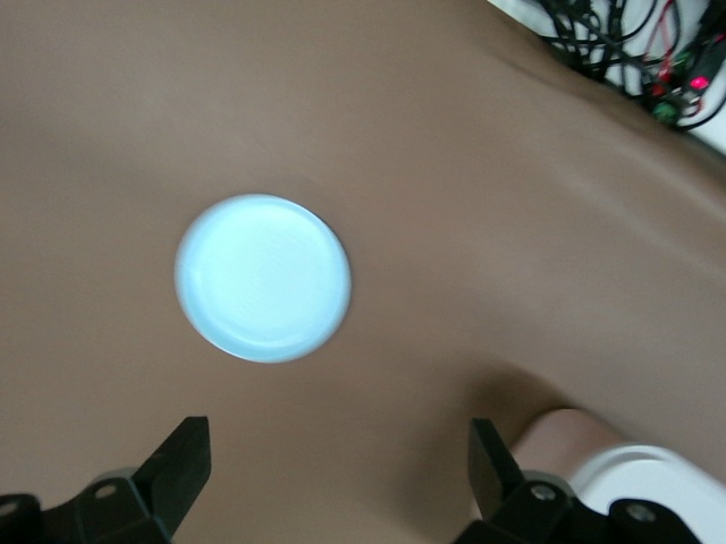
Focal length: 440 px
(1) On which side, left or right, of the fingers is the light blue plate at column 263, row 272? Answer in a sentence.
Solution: The side of the gripper that the light blue plate at column 263, row 272 is on is the left.
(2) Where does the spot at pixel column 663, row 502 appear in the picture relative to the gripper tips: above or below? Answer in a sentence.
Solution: In the picture, the spot at pixel column 663, row 502 is below the gripper tips.
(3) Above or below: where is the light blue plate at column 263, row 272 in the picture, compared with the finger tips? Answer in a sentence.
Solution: The light blue plate at column 263, row 272 appears above the finger tips in the picture.
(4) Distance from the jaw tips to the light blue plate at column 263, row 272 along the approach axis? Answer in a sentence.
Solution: Looking down the gripper's axis, the fingertips are behind the light blue plate at column 263, row 272 by 34.0 centimetres.
